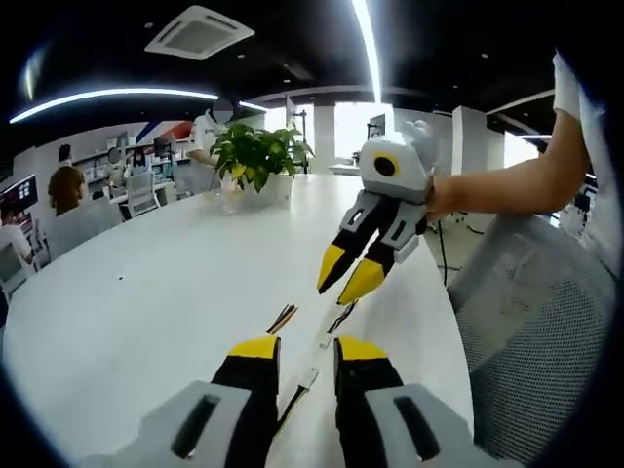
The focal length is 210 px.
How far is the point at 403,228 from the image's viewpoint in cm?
19.5

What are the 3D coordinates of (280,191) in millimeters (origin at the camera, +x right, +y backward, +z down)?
(-106, -727, -186)

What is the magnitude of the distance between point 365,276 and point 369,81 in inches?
222.06

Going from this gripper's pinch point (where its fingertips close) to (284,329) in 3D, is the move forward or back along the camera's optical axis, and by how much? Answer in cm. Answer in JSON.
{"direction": "forward", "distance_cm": 10.6}

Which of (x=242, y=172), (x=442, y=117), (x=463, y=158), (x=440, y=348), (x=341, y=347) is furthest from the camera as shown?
(x=442, y=117)

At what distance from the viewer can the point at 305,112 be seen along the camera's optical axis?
1.97m

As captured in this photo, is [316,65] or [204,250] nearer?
[204,250]

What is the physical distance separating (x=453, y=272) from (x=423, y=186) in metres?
1.98

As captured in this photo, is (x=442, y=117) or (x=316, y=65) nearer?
(x=316, y=65)

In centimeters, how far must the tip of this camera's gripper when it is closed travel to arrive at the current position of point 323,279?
7.5

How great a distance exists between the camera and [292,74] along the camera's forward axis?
3.56 m

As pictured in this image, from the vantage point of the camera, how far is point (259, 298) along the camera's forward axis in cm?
28.2

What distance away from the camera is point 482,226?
260.1 cm

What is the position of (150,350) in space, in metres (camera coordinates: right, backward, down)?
(-0.194, -0.169, 0.131)

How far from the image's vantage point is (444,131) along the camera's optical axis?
4.11m

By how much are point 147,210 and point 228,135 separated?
237.9 centimetres

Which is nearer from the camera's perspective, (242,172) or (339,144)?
(242,172)

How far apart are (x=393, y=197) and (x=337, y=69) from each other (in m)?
4.92

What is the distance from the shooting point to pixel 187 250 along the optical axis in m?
0.42

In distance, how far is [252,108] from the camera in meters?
5.11

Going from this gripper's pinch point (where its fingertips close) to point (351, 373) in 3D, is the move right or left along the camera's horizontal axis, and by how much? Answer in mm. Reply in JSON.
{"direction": "right", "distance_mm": 20}

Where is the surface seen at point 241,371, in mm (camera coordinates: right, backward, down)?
(-27, -66, 51)

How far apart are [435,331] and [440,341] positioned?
1.9 centimetres

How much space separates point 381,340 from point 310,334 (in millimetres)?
83

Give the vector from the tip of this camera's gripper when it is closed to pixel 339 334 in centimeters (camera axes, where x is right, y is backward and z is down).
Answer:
(3.8, -9.5, 5.6)

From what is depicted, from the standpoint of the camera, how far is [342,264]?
20.2 centimetres

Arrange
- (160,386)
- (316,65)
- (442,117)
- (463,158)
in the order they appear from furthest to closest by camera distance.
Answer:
(442,117) > (463,158) > (316,65) > (160,386)
